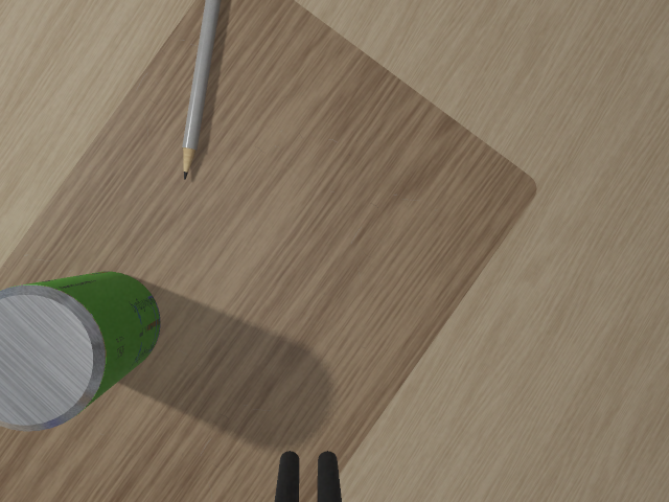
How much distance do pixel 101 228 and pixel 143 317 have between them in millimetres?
77

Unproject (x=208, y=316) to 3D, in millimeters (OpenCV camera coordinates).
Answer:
(-82, 43, 391)

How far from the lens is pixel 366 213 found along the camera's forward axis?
1.303 ft

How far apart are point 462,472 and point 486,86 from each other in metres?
0.260

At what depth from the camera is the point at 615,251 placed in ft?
1.345

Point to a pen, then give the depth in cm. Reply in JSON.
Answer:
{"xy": [200, 82], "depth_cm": 37.9}

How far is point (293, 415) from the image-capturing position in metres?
0.396

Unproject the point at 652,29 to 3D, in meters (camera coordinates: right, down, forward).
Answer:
(0.217, -0.151, 0.409)

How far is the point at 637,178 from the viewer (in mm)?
410

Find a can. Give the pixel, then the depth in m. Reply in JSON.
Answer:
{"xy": [70, 344], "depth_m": 0.266}

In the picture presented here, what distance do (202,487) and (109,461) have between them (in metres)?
0.062

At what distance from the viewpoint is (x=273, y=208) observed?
1.289 ft

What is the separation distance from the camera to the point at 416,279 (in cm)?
40.0

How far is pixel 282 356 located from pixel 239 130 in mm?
150

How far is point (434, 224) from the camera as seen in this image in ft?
1.314

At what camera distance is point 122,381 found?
0.388 meters
